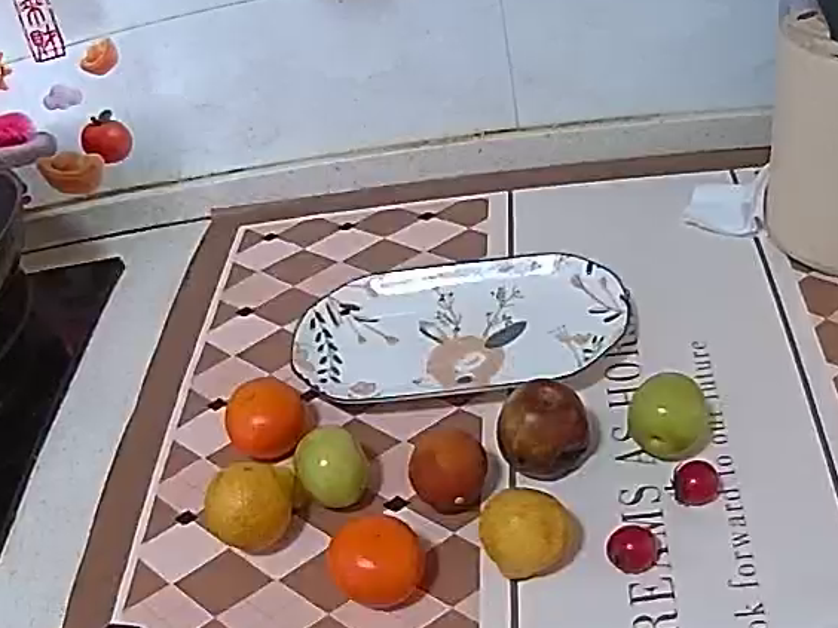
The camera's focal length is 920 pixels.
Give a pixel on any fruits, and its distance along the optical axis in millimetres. (415, 469), 618 millimetres
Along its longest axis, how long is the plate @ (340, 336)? Around 284 millimetres
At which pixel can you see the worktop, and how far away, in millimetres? (682, 610), 561 millimetres
